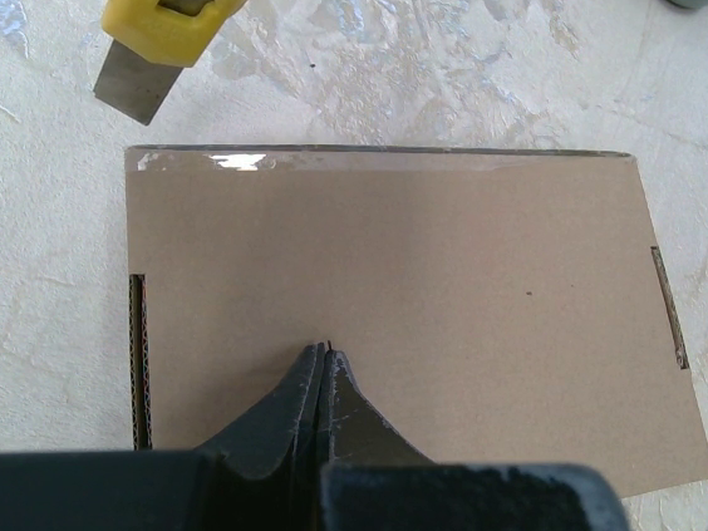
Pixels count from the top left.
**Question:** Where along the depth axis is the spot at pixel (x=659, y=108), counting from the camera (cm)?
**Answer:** 26.9

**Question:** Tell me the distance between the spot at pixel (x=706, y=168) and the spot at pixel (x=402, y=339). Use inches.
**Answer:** 8.6

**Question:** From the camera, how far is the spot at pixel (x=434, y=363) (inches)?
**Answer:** 6.5

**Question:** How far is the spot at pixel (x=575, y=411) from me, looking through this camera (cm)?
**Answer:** 17.5

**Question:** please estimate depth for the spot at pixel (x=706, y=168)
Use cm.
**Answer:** 26.7

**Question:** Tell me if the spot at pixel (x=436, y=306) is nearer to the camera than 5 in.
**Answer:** no

